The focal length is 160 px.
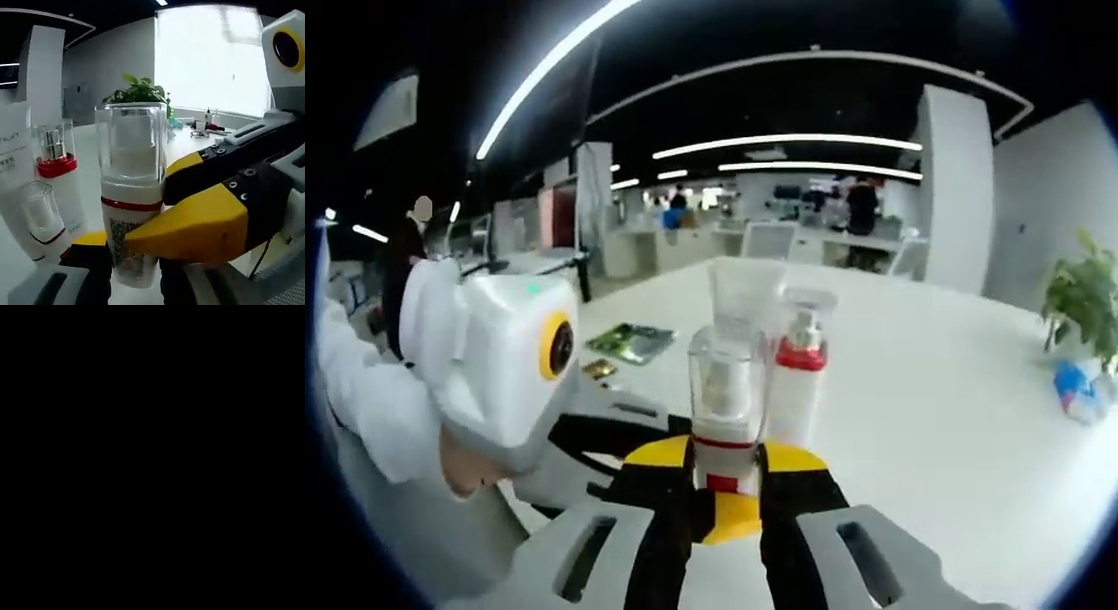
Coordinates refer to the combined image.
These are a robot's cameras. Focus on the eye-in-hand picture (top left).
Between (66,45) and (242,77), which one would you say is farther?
(66,45)

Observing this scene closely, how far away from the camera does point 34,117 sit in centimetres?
212.3

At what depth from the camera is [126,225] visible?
6.6 centimetres

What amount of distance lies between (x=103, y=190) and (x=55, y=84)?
3.15 metres

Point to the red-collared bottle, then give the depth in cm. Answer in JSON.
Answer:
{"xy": [53, 156], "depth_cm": 12.1}

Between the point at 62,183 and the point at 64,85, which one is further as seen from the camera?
the point at 64,85

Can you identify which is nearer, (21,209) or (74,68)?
(21,209)

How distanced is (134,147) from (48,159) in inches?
4.03

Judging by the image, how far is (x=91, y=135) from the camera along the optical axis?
842mm

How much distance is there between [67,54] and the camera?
2.98 meters

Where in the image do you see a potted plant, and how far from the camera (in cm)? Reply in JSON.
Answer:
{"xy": [138, 91], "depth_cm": 80.5}

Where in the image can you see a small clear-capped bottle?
(38,211)

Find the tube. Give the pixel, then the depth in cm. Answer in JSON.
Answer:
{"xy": [5, 164], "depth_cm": 7.8}

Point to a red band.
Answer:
(131,205)

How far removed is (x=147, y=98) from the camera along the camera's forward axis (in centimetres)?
82.1

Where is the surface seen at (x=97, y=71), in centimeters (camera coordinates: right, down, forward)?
(-108.5, -167.6, 273.3)

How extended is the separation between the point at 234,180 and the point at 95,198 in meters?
0.28

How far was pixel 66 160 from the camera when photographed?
0.13 metres

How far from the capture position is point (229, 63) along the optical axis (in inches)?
71.07

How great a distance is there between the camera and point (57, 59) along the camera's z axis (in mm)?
2168

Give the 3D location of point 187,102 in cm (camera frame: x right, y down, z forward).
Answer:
(54.0, -74.6, 224.4)

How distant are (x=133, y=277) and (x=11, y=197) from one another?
10.9 centimetres
